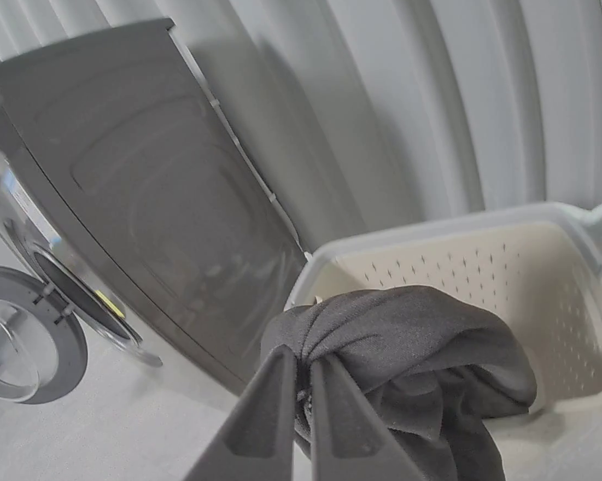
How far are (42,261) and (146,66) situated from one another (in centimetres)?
51.5

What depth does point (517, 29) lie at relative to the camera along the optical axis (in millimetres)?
386

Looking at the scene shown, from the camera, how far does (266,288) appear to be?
0.610m

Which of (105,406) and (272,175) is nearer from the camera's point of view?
(272,175)

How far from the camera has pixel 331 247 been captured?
0.466 meters

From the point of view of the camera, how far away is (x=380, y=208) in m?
0.778

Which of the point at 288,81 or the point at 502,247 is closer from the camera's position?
the point at 502,247

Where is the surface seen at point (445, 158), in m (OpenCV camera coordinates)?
(0.346, -0.187, 0.613)

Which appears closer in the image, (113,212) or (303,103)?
(113,212)

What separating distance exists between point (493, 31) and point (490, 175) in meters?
0.355

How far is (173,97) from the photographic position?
1.490ft

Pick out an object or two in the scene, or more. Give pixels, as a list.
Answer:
- bunched cloth [416, 351]

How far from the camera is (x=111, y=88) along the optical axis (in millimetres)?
349

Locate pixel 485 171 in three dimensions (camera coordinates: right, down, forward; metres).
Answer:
(0.475, -0.162, 0.637)

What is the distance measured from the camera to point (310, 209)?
33.11 inches

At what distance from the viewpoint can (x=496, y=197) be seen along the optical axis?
66.3cm

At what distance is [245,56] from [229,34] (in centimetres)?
6.9

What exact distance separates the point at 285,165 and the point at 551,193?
2.423 feet
